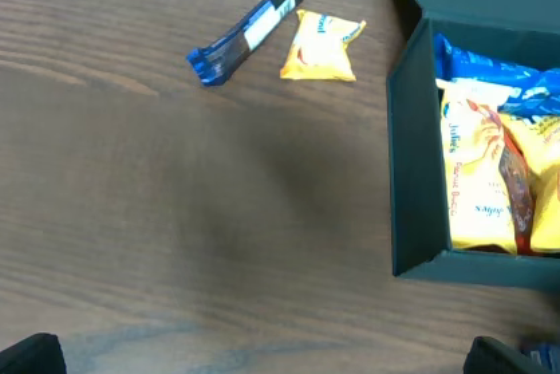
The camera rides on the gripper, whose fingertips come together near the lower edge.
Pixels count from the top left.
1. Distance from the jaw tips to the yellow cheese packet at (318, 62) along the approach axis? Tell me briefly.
31.0 centimetres ahead.
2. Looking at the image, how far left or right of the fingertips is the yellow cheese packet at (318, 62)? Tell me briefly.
Something like 4.8 centimetres right.
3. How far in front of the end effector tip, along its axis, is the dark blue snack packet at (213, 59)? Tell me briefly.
29.9 centimetres in the pointing direction.
